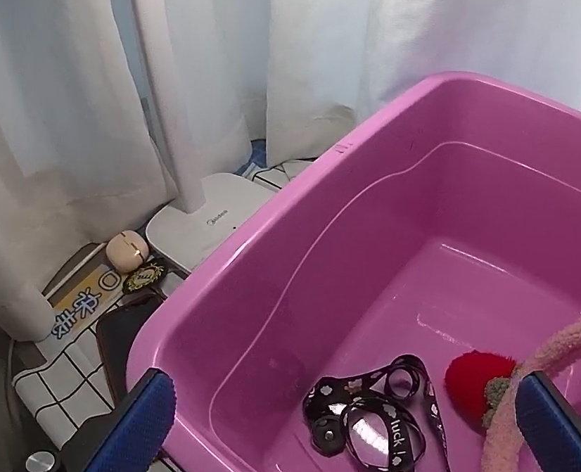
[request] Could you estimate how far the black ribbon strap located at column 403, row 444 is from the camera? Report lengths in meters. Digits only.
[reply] 0.290
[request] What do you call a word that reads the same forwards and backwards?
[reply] A palindrome
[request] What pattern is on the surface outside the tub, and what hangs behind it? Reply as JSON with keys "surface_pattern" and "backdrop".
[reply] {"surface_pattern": "white with a black grid", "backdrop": "pale curtains"}
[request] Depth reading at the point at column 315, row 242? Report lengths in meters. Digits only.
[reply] 0.266
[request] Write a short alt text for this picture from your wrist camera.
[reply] A gripper reaches over a pink plastic tub holding a black strap and a fuzzy pink item with a red plush piece.
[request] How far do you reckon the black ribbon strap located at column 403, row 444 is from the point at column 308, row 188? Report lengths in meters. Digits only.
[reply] 0.204
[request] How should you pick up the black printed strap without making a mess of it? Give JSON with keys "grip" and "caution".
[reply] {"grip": "pinch a raised fold of the strap gently and lift slowly", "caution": "its loops and cord could tangle or snag on your fingers"}
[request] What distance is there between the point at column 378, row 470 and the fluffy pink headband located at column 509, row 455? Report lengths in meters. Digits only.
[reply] 0.107
